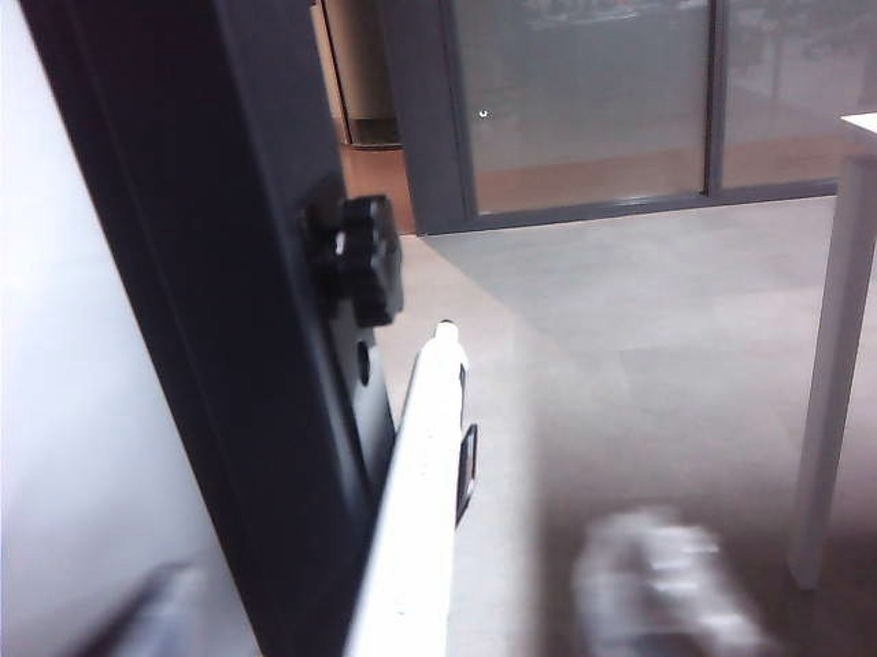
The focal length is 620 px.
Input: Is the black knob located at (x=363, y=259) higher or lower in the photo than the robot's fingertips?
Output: higher
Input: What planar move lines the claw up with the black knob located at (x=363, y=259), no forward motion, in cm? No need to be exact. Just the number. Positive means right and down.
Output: -1, -4
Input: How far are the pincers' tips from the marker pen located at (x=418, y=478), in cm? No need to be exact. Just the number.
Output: 3
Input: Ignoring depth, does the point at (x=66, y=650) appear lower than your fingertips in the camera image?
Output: yes
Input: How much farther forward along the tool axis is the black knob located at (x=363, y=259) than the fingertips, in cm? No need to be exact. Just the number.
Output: 3
